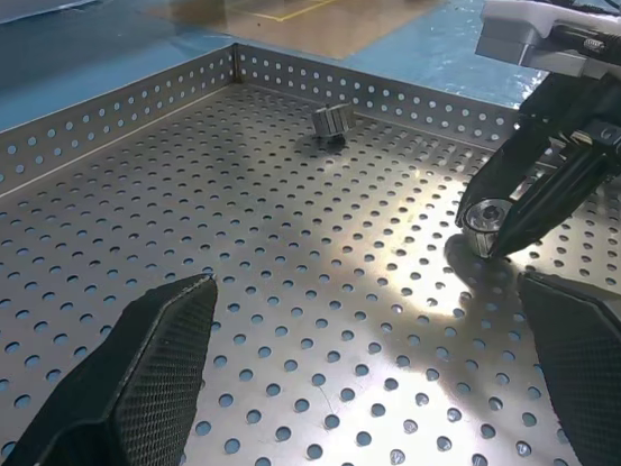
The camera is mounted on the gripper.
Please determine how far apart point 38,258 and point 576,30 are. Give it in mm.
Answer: 315
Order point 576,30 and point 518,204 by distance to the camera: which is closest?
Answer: point 576,30
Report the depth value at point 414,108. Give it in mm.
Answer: 410
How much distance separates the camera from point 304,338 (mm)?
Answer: 223
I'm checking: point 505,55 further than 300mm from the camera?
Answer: No
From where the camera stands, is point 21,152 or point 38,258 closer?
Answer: point 38,258
